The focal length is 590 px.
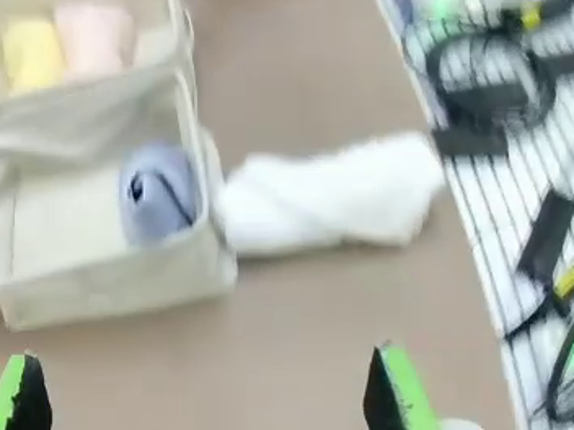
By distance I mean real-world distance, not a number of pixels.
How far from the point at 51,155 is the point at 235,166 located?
226 mm

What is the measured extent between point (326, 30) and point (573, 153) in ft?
1.444

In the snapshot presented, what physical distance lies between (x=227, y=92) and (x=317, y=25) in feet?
0.567

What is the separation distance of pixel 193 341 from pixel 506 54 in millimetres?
728

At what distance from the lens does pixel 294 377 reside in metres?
0.597

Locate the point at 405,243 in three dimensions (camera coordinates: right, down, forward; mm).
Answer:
(135, 32, 663)

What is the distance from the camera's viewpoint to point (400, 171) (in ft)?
2.003

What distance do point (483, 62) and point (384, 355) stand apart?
931 mm

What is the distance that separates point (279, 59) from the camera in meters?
0.795

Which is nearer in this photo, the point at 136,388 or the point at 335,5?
the point at 136,388

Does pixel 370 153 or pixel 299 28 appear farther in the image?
pixel 299 28

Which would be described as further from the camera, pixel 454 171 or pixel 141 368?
pixel 454 171

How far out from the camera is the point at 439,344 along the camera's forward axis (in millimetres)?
607

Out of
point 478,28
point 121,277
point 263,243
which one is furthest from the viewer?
point 478,28

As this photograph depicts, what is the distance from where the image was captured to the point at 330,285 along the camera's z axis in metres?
0.643

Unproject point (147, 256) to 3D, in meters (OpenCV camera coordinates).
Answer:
(-0.128, 0.039, 0.535)

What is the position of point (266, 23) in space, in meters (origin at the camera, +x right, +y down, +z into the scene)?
(-0.024, -0.277, 0.829)

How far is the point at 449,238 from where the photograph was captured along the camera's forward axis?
26.11 inches

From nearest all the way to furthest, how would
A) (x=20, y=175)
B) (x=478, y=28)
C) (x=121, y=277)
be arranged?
(x=121, y=277)
(x=20, y=175)
(x=478, y=28)

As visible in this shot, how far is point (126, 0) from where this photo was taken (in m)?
0.794

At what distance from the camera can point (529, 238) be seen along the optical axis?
0.809 meters

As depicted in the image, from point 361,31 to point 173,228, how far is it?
1.470ft

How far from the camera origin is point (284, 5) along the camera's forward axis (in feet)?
2.770
